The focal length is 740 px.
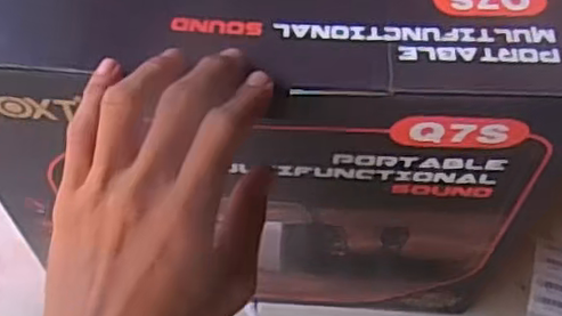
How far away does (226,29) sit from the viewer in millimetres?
366

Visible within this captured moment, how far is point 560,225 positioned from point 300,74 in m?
0.363

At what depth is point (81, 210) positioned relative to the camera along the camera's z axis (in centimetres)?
30.3

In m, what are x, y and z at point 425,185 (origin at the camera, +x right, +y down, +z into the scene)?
(0.079, 0.015, 0.414)

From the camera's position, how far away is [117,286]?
0.966 ft

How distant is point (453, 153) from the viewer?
0.387m

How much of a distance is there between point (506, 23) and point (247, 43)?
0.127 m

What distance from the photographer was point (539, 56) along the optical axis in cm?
35.3

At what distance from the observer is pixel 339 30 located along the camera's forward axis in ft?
1.203

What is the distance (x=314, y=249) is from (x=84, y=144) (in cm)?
21.6

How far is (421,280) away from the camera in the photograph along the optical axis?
1.726 ft

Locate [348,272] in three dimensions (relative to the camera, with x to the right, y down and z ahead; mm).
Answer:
(46, 78, 520)

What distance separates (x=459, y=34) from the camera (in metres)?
0.363

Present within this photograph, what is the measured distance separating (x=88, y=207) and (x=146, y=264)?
0.035 m

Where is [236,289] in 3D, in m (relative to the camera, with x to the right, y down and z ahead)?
(-0.020, 0.057, 0.325)

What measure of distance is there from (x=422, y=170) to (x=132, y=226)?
0.174m

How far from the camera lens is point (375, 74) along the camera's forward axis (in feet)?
1.149

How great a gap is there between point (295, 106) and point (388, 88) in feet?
0.143
